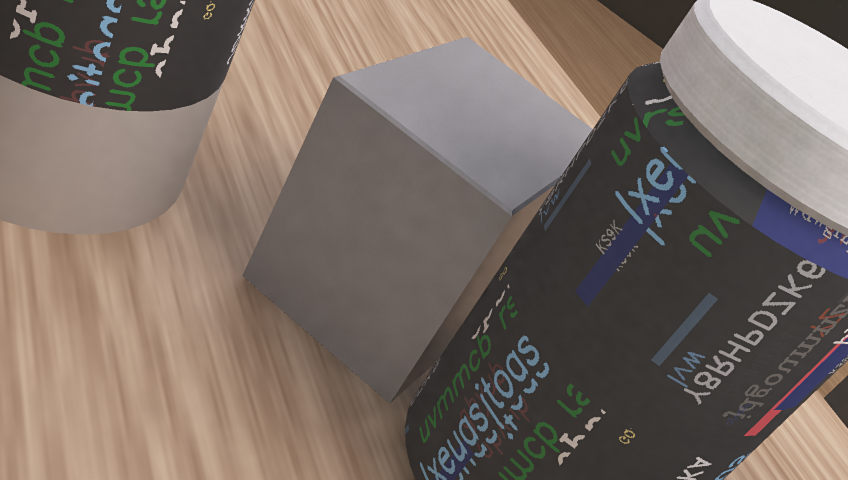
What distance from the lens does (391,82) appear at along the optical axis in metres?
0.223

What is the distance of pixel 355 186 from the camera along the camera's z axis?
0.723 feet

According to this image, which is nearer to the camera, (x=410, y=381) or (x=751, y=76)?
(x=751, y=76)

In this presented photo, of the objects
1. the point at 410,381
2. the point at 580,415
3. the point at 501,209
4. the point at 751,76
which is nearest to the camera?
the point at 751,76

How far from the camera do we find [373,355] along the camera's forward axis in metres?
0.235

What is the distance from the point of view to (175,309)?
0.230 meters

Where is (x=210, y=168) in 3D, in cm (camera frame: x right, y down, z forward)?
(-6.6, -2.2, 28.0)

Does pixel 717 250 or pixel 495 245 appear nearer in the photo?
pixel 717 250

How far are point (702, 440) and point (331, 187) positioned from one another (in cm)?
10.4

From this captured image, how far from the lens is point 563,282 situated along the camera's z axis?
17.8 cm

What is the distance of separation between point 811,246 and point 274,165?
186 millimetres

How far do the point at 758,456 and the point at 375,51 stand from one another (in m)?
0.223

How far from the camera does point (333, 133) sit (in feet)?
0.717

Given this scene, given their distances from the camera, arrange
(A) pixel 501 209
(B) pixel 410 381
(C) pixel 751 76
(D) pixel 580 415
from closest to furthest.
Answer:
(C) pixel 751 76 < (D) pixel 580 415 < (A) pixel 501 209 < (B) pixel 410 381

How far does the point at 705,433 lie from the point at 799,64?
0.071m

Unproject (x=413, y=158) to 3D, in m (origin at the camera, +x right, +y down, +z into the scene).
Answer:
(-0.002, -0.019, 0.210)

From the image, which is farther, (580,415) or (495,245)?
(495,245)

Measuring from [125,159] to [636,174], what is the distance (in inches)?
5.01

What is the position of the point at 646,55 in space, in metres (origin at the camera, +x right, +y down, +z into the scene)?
(0.812, -0.674, 3.335)

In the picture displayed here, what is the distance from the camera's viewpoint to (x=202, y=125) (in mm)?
244

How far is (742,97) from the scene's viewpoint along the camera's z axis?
0.494ft

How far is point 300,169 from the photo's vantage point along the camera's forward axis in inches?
8.94
